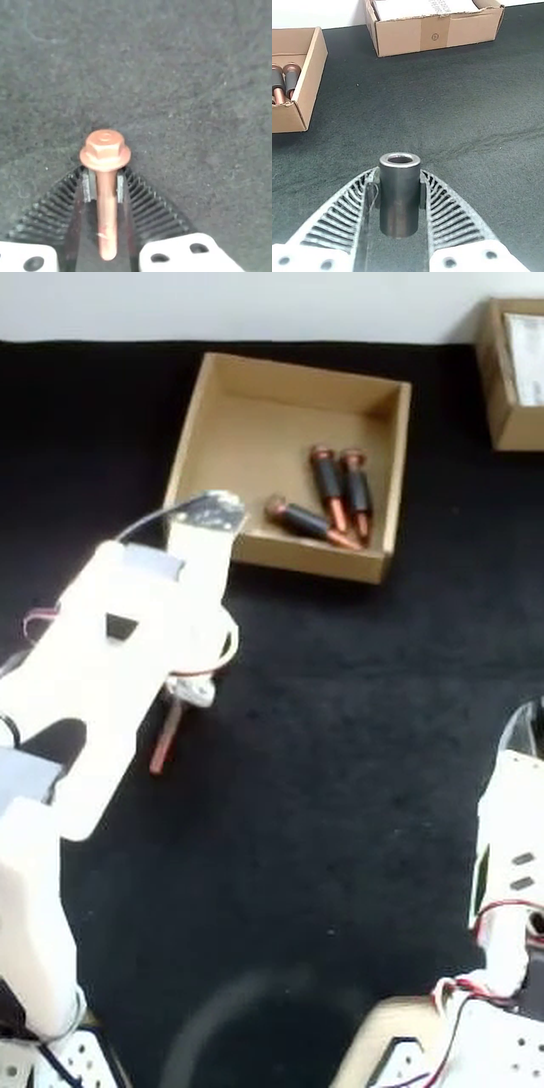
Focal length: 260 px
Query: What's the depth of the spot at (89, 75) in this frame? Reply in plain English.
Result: 123 millimeters or so.
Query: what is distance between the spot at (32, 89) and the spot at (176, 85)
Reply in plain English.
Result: My estimate is 72 millimeters.
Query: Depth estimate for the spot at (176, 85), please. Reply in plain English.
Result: 130 millimeters or so.
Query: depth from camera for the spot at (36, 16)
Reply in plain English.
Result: Roughly 110 millimeters.
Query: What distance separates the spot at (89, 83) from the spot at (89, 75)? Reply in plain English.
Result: Looks like 4 millimeters.
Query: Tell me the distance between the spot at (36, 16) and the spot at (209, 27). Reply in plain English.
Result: I get 77 millimeters.
